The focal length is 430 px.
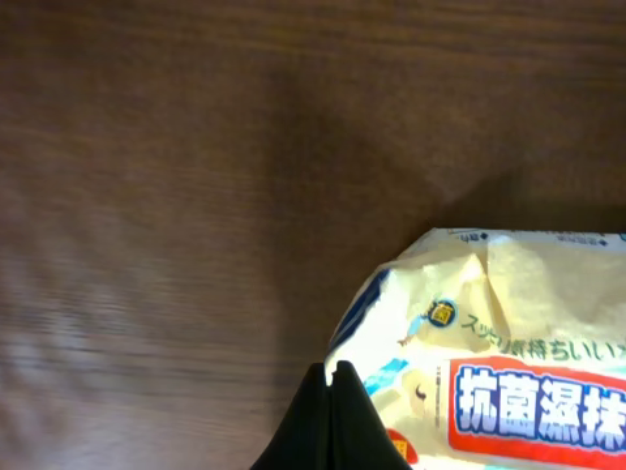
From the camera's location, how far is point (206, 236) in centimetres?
19.6

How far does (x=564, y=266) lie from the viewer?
142 millimetres

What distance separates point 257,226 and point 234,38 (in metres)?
0.08

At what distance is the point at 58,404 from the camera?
0.736 ft

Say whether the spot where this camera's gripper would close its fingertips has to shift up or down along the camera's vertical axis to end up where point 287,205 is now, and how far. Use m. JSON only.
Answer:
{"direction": "up", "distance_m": 0.047}

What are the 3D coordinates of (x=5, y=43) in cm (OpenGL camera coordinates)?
(-13.3, 8.3, -19.0)

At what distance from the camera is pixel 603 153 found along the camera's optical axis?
170 mm

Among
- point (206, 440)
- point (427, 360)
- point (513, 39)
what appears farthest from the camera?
point (206, 440)

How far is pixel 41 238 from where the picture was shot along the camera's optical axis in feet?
0.68

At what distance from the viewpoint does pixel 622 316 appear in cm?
12.7

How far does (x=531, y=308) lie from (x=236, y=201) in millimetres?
126

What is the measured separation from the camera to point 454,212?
181mm

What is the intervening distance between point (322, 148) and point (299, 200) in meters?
0.03

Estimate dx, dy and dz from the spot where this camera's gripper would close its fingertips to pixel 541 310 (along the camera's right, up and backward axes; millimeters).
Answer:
(69, 10, -37)

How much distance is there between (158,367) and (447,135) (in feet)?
0.57

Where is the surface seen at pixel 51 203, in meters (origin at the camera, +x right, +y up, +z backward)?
(-0.121, 0.015, -0.202)

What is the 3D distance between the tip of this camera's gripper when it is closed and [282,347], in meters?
0.11

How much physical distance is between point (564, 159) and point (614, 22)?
56mm

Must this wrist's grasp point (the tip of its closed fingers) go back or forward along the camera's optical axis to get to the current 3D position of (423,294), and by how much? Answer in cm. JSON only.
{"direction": "forward", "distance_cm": 4.0}

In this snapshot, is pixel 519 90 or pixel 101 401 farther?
pixel 101 401

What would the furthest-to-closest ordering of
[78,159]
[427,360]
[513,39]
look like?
[78,159]
[513,39]
[427,360]

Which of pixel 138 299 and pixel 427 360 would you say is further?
pixel 138 299

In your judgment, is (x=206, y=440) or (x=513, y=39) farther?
(x=206, y=440)

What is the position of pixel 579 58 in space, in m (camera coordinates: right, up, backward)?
(0.108, 0.071, -0.164)

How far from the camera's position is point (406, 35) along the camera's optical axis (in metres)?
0.17

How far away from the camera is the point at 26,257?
0.685 ft

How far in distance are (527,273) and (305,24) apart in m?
0.13
